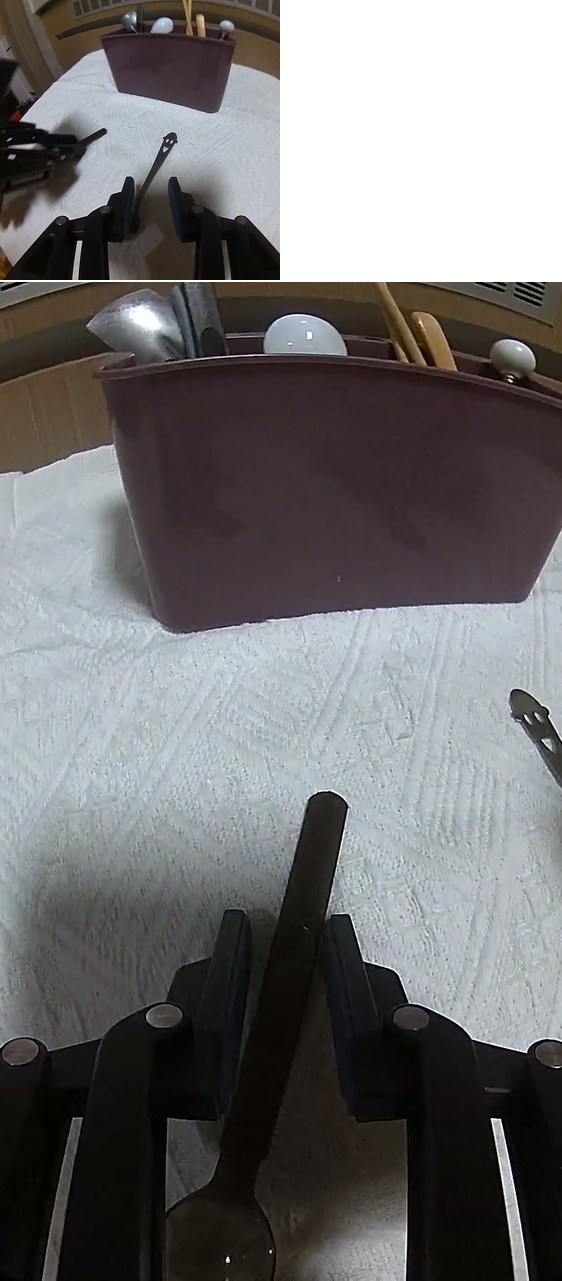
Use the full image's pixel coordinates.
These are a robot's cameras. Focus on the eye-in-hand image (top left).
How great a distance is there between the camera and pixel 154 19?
10.88 inches

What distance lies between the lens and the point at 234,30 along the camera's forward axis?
12.4 centimetres

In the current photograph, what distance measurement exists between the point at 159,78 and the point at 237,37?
226mm

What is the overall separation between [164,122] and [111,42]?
134 mm

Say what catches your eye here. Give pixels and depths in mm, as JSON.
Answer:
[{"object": "holder", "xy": [168, 74], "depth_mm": 173}, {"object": "dark handle", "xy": [96, 134], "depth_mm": 200}]

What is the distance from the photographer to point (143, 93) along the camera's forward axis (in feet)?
0.737

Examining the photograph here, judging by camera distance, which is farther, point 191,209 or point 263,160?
point 263,160

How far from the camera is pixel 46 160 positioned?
0.401 ft

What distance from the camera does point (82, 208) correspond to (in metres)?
0.143

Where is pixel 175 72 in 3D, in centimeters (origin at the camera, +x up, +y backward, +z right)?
(8.3, -16.6, 4.2)

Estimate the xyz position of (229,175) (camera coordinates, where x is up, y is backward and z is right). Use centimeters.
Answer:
(-3.7, -13.5, 9.4)

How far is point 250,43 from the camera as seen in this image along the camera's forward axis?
200mm

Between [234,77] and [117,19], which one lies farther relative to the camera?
[117,19]

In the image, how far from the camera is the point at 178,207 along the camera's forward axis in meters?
0.081

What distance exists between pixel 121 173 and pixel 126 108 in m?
0.105

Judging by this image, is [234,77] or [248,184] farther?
[234,77]

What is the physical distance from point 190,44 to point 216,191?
0.506ft

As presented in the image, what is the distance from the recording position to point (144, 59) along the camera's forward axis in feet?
0.563
